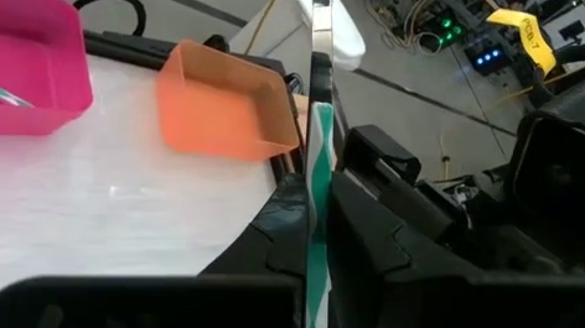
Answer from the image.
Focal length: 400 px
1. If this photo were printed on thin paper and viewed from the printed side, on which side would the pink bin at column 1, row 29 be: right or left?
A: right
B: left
B
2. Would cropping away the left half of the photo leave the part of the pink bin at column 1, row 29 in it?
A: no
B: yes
A
